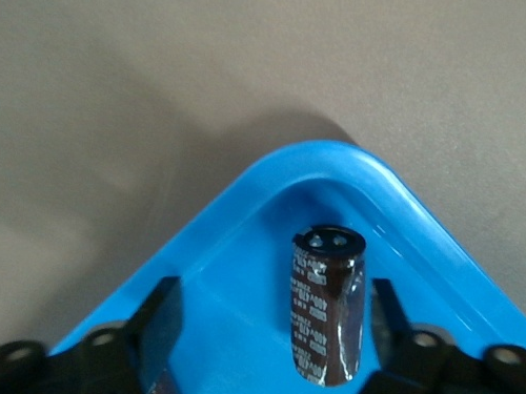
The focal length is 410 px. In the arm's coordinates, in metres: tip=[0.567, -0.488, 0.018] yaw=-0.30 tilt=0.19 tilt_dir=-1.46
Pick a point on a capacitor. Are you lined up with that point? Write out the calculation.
Capacitor: pixel (328, 312)
Going straight down, the gripper lands at: (274, 283)
Error right in the image ≈ 0.019 m
Error up in the image ≈ 0.010 m (as if seen from straight overhead; perspective puts the point's pixel below the landing spot)
Image right, in the arm's axes = (cos(yaw), sin(yaw)) = (cos(-0.30), sin(-0.30)) = (0.955, -0.296)
Image up, in the arm's axes = (-sin(yaw), cos(yaw)) = (0.296, 0.955)
Move = error right · image right + error up · image up = 0.019 · (0.955, -0.296) + 0.010 · (0.296, 0.955) = (0.021, 0.004) m
Target = tip + move = (0.567, -0.488) + (0.021, 0.004) = (0.588, -0.484) m
Distance to move = √(0.021² + 0.004²) = 0.021 m
Lined up (within 0.02 m)? 0.021 ≥ 0.02, so no
